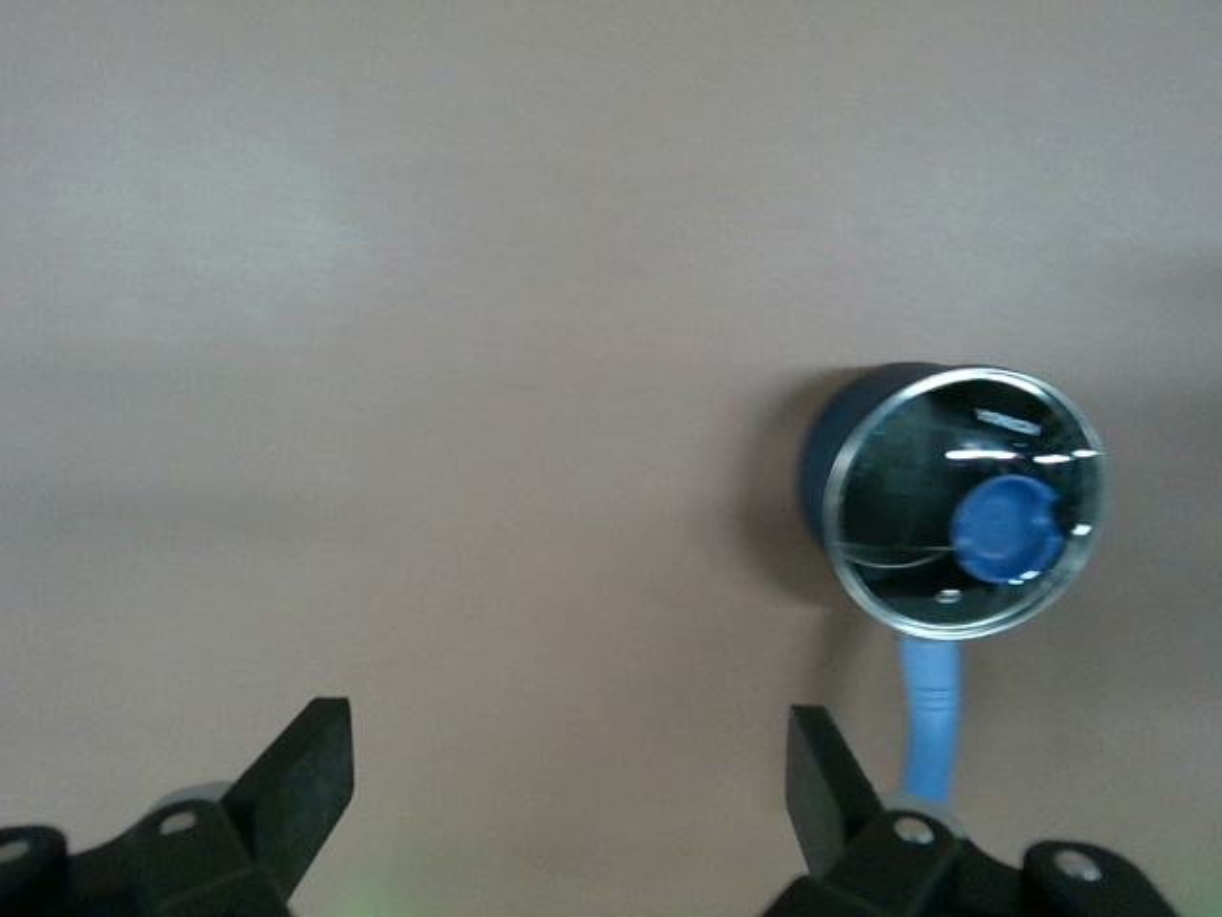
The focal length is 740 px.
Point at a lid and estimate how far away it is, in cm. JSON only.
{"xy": [1012, 497], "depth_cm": 40.0}
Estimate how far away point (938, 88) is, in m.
0.475
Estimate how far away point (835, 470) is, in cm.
44.1
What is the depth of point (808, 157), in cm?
48.0
